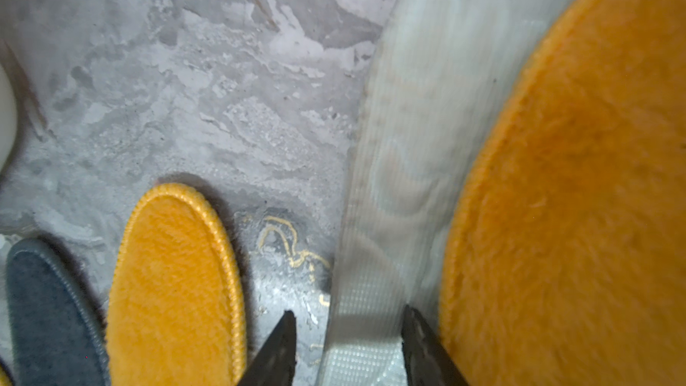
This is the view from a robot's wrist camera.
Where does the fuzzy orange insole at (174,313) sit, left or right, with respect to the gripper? Left.
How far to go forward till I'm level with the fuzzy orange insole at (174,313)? 19 millimetres.
